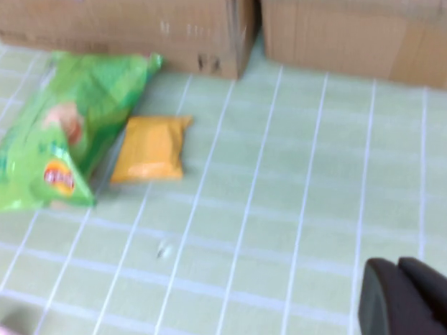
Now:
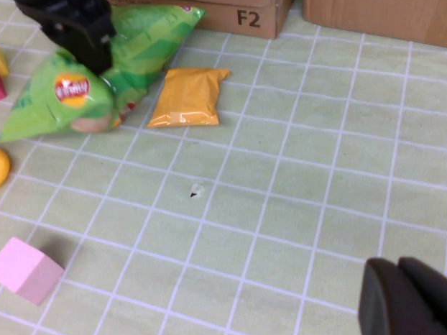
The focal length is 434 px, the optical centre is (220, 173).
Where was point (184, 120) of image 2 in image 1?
[147, 174]
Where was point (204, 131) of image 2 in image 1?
[170, 182]
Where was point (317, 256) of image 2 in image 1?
[288, 316]
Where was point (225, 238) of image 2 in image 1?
[194, 300]
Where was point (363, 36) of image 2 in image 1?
[326, 74]
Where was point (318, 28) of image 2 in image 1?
[281, 67]
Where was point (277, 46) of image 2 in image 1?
[241, 87]
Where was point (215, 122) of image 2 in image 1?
[180, 175]
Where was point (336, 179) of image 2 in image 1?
[305, 231]
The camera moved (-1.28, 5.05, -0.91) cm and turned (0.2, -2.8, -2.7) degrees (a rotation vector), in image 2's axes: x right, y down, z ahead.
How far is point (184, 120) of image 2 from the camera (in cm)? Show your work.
Match in image 1: (147, 174)
Lens distortion: small
With the camera's turn undone = (147, 174) rotated by (-0.2, 2.8, 2.7) degrees = (169, 173)
Disparity in y = 173 - 120 = 53 px
Pixels from centre = 173 - 173 = 0 px
Depth = (focal length * move down - pixels from centre * move ahead) / disparity = (434 * 5.05 - 0 * (-0.91)) / 53 = (2191.7 - 0) / 53 = 2191.7 / 53 = 41.4 cm
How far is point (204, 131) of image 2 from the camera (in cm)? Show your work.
Match in image 1: (170, 182)
Lens distortion: small
With the camera's turn undone = (170, 182) rotated by (-0.2, 2.8, 2.7) degrees = (191, 182)
Disparity in y = 182 - 131 = 51 px
Pixels from centre = 182 - 173 = 9 px
Depth = (focal length * move down - pixels from centre * move ahead) / disparity = (434 * 5.05 - 9 * (-0.91)) / 51 = (2191.7 - (-8.19)) / 51 = 2199.89 / 51 = 43.1 cm
